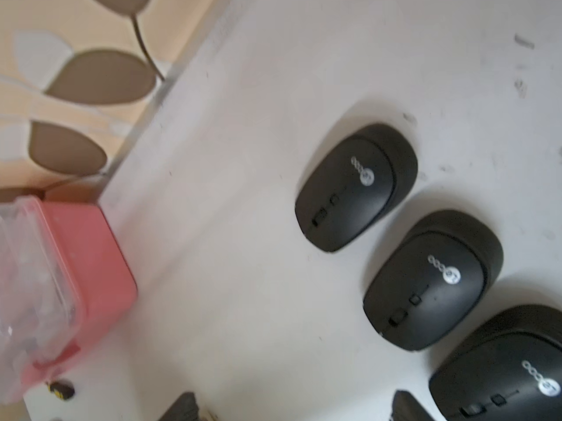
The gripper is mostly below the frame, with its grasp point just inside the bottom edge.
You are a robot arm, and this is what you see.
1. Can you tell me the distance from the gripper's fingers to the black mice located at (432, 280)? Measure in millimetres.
127
